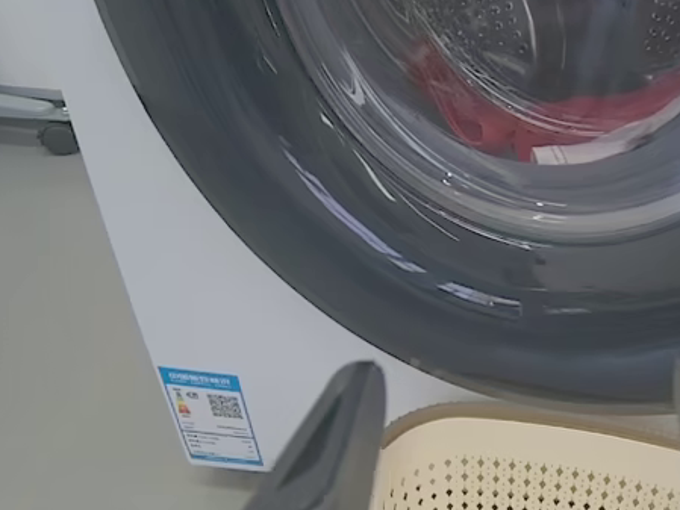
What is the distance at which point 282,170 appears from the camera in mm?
463

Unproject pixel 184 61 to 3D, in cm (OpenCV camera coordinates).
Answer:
(-8.4, -10.8, 45.4)

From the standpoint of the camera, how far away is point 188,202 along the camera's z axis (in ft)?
1.759

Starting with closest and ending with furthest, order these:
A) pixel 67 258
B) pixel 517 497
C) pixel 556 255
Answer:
1. pixel 556 255
2. pixel 517 497
3. pixel 67 258

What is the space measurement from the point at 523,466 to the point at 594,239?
0.215m

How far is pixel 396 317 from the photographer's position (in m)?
0.454

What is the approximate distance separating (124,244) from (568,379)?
13.17 inches

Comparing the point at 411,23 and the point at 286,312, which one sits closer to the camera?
the point at 411,23

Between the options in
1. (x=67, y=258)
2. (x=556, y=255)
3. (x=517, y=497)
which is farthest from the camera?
(x=67, y=258)

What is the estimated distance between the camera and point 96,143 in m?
0.537

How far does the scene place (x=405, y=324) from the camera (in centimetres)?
45.1

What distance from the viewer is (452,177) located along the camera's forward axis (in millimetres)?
465

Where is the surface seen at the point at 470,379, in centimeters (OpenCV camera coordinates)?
(7.7, 7.5, 43.6)

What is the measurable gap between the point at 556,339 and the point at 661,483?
180 millimetres

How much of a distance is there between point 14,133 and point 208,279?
3.196 ft

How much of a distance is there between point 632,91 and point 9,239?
899 mm

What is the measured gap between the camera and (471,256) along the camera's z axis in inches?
17.49

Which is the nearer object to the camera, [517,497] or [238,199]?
[238,199]

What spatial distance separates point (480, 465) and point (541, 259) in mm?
202

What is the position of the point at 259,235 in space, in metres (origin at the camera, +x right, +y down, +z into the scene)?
(-0.046, -0.011, 0.478)

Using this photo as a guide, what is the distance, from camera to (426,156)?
470 mm

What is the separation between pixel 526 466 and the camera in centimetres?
54.5
